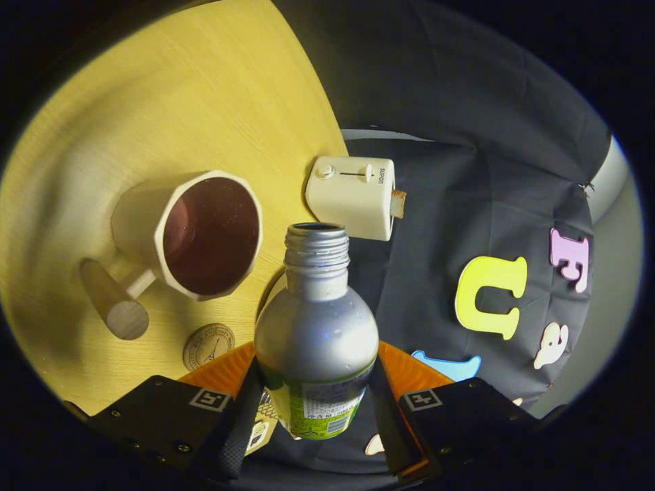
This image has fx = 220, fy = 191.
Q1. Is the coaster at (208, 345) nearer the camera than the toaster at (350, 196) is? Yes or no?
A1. yes

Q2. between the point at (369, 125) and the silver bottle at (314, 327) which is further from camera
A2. My answer is the point at (369, 125).

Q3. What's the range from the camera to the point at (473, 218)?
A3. I'd estimate 70.0 cm.

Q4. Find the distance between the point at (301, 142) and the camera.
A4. Around 40.2 cm.

